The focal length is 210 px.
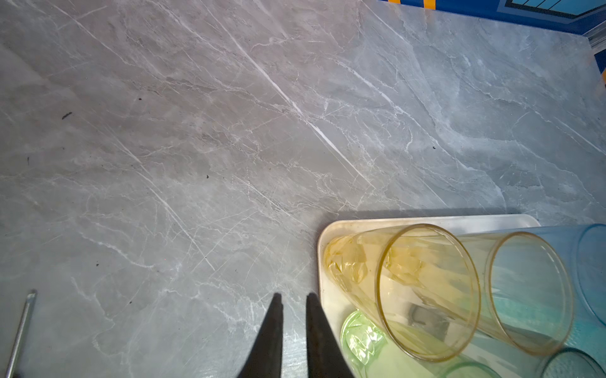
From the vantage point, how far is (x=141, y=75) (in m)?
0.28

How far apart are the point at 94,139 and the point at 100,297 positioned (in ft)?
0.55

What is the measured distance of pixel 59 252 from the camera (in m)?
0.22

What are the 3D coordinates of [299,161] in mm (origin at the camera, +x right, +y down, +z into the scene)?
(5, -31, 297)

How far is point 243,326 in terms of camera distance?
24.5cm

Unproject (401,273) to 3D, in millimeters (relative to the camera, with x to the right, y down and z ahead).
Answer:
(117, 91, 235)

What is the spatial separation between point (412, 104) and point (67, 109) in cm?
47.9

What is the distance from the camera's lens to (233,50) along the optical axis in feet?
1.01

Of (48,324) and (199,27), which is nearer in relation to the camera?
(48,324)

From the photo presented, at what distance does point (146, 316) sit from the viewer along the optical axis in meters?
0.23

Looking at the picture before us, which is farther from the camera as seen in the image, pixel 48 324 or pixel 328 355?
pixel 48 324

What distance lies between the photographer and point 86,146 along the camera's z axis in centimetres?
24.8

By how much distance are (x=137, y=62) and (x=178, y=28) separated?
74 millimetres

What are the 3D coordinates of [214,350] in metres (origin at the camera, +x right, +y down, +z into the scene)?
(-0.090, 0.171, 0.236)

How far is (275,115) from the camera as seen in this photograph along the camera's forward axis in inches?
11.90

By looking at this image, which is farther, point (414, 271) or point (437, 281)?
point (414, 271)

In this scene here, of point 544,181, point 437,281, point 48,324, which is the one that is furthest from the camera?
point 544,181

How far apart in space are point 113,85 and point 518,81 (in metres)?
0.69

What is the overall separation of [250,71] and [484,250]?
0.33 meters

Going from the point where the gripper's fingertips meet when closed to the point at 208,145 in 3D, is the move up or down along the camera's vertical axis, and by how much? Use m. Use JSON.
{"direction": "up", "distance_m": 0.100}

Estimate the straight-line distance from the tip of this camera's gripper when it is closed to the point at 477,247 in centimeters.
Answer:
17.0

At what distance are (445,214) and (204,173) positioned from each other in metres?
0.36

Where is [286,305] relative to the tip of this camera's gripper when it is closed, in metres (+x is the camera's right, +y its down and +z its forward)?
(-0.011, 0.086, 0.164)

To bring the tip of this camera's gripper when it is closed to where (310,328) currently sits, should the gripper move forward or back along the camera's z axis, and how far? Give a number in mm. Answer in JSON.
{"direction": "back", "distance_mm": 20}

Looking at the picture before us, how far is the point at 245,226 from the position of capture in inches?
10.48

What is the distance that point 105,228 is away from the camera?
0.24 m

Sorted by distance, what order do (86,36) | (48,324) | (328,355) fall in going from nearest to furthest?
(328,355) < (48,324) < (86,36)
